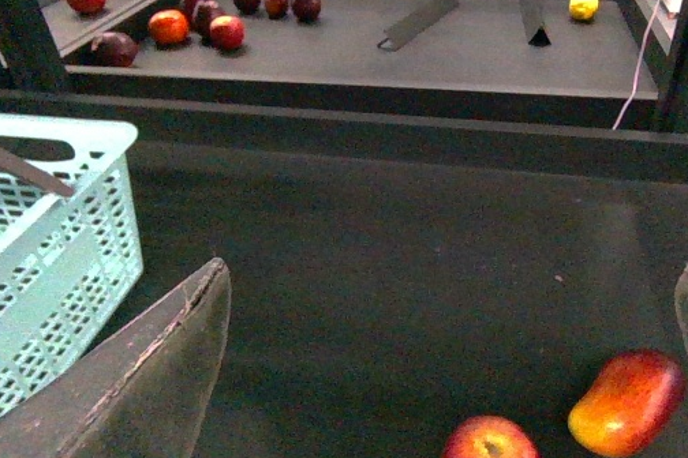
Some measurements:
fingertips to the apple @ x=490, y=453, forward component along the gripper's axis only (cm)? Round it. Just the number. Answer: 17
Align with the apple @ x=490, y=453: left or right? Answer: right
